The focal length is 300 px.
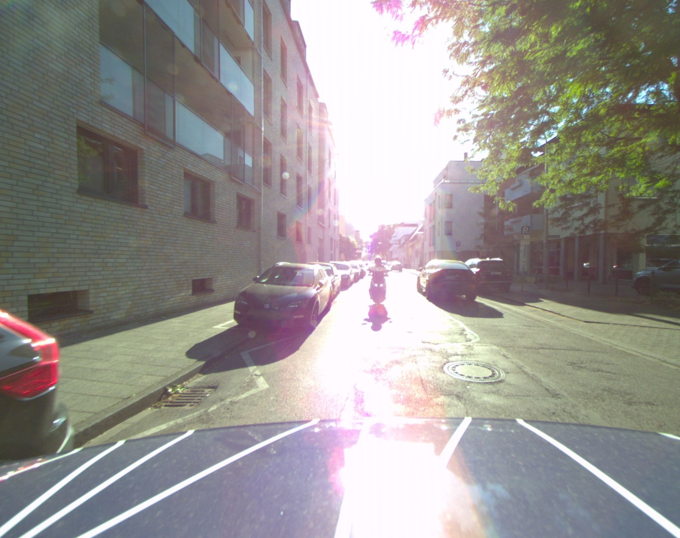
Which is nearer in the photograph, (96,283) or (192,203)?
(96,283)

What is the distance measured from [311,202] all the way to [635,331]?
742 inches

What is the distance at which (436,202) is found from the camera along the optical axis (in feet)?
111

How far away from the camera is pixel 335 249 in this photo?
112ft

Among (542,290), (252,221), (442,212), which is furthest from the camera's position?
(442,212)

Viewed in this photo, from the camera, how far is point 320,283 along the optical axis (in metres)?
8.32

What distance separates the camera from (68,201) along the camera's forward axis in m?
5.51

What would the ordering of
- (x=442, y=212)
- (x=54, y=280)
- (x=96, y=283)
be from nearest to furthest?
(x=54, y=280) < (x=96, y=283) < (x=442, y=212)

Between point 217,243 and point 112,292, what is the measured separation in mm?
3735

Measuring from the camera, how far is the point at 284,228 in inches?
626

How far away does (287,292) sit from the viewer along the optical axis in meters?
7.03

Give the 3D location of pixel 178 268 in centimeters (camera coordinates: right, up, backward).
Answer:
(-412, 1, -812)

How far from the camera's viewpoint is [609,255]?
15029 mm

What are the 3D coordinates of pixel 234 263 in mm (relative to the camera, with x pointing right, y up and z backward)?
(-3613, 170, -10735)

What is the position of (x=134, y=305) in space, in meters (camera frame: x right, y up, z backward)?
(-4.36, -0.79, -6.84)

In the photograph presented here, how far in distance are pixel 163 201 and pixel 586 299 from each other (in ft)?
52.3

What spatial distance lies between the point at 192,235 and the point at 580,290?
19.2 meters

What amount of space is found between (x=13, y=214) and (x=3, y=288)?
1.06 metres

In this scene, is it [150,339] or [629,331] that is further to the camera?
[629,331]

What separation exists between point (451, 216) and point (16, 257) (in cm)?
3142

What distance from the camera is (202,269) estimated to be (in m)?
9.05

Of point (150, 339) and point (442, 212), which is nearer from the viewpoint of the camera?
point (150, 339)

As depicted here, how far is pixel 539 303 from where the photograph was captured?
37.7 ft
